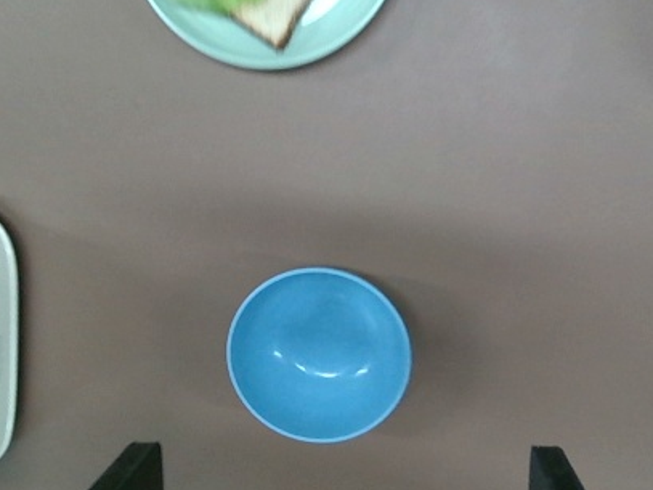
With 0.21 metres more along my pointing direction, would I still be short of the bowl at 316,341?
Yes

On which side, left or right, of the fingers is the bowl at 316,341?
Left

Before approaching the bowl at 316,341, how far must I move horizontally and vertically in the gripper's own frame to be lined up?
Left by 0.048 metres and down by 0.061 metres

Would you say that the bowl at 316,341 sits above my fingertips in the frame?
Yes

